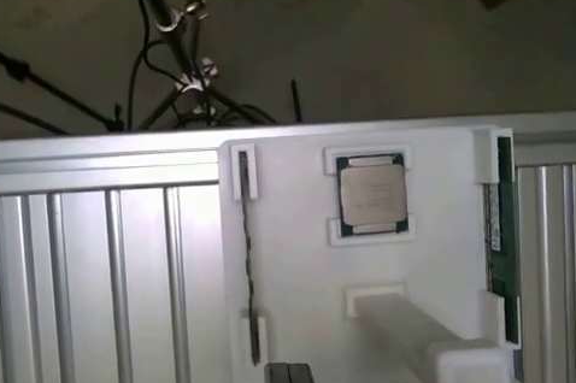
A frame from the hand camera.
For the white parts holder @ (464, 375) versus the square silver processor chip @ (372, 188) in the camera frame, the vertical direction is down.
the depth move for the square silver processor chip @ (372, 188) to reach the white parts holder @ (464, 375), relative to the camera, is closer
